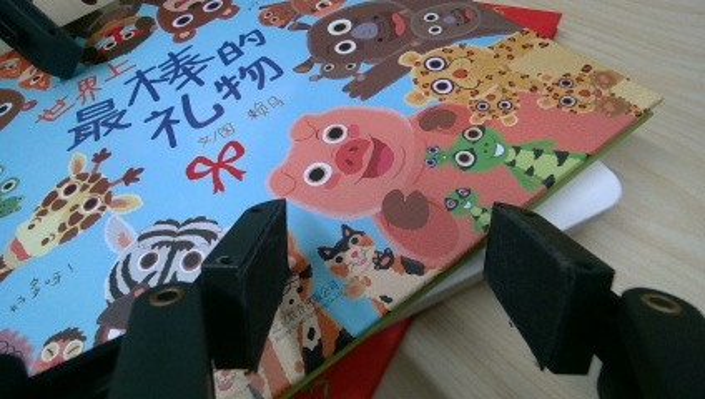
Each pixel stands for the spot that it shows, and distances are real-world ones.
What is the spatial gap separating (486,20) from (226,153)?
12.4cm

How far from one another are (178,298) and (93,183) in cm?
10.5

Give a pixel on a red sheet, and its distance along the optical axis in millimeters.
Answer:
[358,366], 113 millimeters

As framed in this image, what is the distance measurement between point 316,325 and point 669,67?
0.610ft

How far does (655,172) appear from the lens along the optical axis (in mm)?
135

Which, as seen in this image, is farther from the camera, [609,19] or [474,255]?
[609,19]

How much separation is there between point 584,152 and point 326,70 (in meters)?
0.10

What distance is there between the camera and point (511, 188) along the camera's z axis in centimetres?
10.1

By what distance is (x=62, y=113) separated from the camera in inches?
6.73

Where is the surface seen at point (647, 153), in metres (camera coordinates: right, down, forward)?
(0.115, -0.018, 0.140)

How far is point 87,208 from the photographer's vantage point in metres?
0.13

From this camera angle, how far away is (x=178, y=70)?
173mm

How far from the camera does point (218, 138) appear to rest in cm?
13.9

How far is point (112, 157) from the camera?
0.475 ft

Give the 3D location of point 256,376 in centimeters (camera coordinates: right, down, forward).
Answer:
(-2.3, 4.2, 8.6)

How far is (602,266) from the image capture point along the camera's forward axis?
0.06m

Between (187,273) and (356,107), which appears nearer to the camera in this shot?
(187,273)

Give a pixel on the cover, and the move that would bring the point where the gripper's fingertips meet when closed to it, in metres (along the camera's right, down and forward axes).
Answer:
[250,107], offset (-0.050, -0.044, 0.036)

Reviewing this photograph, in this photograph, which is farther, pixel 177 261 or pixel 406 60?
pixel 406 60
